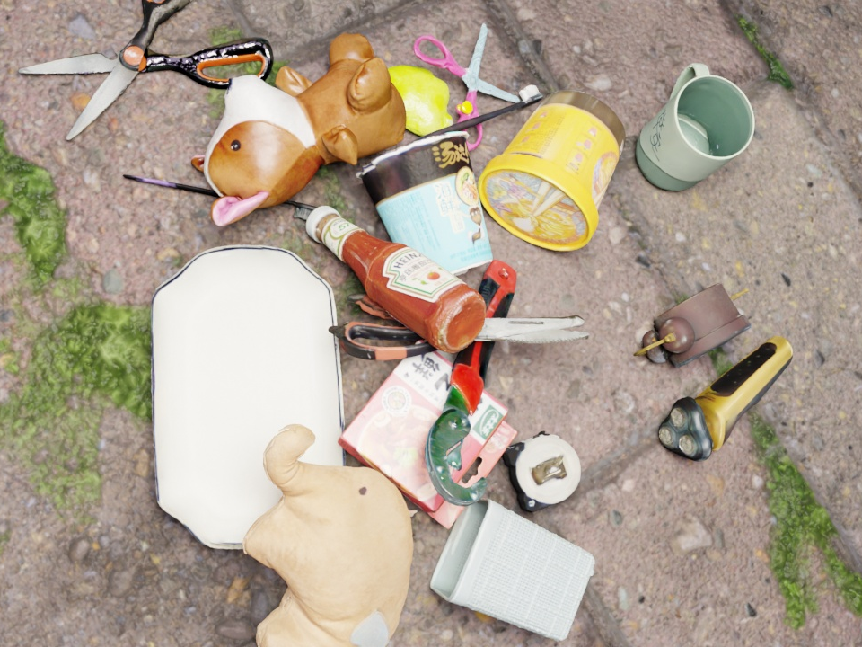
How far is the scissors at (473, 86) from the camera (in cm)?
81.2
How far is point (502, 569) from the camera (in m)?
0.68
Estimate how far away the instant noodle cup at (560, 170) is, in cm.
78.8
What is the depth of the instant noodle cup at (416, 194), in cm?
76.4
